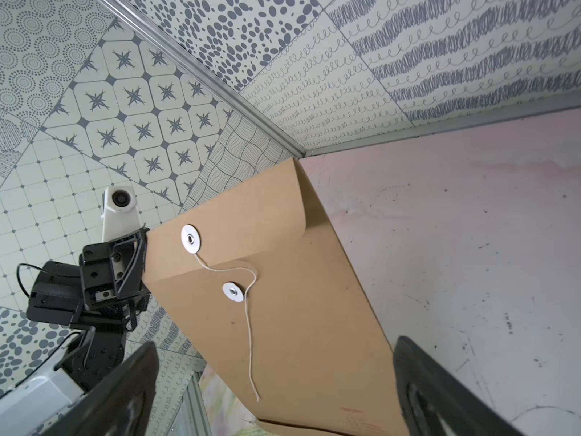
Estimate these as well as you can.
1. What depth would a depth sensor at the camera report for pixel x=231, y=358? Reply in plain English.
From where the picture was taken, pixel x=231, y=358 is about 29.1 centimeters away.
2. Let me know the depth of pixel x=43, y=185. Reply in plain English.
The z-distance from the camera to pixel x=43, y=185 is 49.9 centimeters.
3. Estimate depth: pixel x=326, y=155. Reply in plain English.
The camera is separated from pixel x=326, y=155 by 68.6 centimeters.
4. For the log: distance between pixel x=43, y=185 and pixel x=229, y=286? Reply in plain English.
As the crow flies, pixel x=43, y=185 to pixel x=229, y=286 is 58.2 centimeters.
5. Looking at this photo, what's the depth of pixel x=229, y=286? Reply in plain English.
The image puts pixel x=229, y=286 at a depth of 22.1 centimeters.
6. Farther one, pixel x=221, y=227 or pixel x=442, y=196? Reply in plain English.
When pixel x=221, y=227 and pixel x=442, y=196 are compared by camera distance, the farther is pixel x=442, y=196.
7. the depth at pixel x=269, y=302? Reply in plain English.
The estimated depth of pixel x=269, y=302 from the camera is 21.6 centimeters.
8. Say how far pixel x=231, y=358 is from pixel x=326, y=155. Reply in plain English.
Measured in 3D, the distance from pixel x=231, y=358 to pixel x=326, y=155 is 53.5 centimeters.
